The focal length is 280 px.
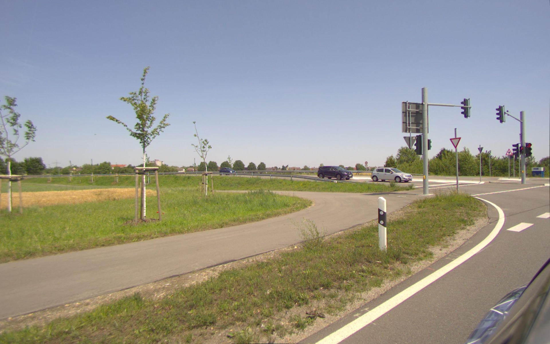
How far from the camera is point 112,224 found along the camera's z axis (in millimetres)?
8789

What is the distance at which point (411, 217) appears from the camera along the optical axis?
9001 millimetres

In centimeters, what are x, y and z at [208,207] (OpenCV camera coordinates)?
(-309, 182, 1402)

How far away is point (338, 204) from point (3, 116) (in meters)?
15.6

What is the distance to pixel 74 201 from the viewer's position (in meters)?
17.9

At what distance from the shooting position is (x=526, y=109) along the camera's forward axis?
24288 mm

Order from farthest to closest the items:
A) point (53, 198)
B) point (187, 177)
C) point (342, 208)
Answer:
point (187, 177) → point (53, 198) → point (342, 208)

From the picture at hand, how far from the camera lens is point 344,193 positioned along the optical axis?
19327 mm

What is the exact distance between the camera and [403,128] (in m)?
16.5

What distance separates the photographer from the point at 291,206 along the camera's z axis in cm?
1337

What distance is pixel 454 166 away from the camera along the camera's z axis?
55535 millimetres

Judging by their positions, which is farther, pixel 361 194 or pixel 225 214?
pixel 361 194

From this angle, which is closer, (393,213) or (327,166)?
(393,213)

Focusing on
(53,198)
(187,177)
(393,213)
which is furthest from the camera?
(187,177)

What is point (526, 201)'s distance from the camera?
12285 mm

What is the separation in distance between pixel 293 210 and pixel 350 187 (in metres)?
12.3

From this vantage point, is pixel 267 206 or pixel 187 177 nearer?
pixel 267 206

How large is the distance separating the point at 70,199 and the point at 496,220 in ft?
69.0

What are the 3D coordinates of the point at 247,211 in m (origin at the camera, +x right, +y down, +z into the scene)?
(-0.95, 1.67, 11.50)

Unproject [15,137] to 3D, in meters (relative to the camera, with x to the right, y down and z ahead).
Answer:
(-11.57, -1.35, 12.87)

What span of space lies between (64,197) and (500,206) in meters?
23.0

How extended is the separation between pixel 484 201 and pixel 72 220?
17.2 meters

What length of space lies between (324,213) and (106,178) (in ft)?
246
